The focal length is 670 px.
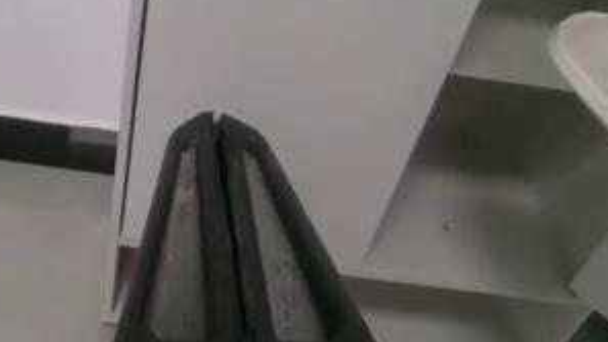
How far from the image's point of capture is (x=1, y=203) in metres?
0.65

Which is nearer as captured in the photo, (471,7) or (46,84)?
(471,7)

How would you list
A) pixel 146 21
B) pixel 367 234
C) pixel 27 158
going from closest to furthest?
1. pixel 146 21
2. pixel 367 234
3. pixel 27 158

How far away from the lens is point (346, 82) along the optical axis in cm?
45.9

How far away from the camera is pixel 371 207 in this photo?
0.54 meters

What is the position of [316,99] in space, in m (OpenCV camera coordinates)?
(0.006, -0.049, 0.464)

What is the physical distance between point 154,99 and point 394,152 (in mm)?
176

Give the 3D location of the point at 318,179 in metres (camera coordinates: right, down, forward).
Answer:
(0.008, 0.005, 0.510)

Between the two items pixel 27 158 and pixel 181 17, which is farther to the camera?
pixel 27 158

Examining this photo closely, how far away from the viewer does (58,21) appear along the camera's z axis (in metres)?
0.63

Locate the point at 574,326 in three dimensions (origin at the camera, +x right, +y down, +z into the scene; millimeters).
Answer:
(234, 139, 662)

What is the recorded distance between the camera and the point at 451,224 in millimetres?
653

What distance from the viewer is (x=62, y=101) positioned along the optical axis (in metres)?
0.68

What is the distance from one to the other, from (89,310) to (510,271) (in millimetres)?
378

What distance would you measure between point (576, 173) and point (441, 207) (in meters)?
0.12

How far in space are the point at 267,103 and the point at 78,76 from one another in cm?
29.8

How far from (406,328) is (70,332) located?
0.32 metres

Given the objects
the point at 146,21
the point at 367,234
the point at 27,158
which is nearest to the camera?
the point at 146,21

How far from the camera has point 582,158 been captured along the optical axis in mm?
647

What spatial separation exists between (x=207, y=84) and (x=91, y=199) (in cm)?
30.7

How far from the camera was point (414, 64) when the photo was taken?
0.46 m

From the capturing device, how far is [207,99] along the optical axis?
45.0 centimetres

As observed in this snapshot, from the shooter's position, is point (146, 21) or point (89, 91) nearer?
point (146, 21)
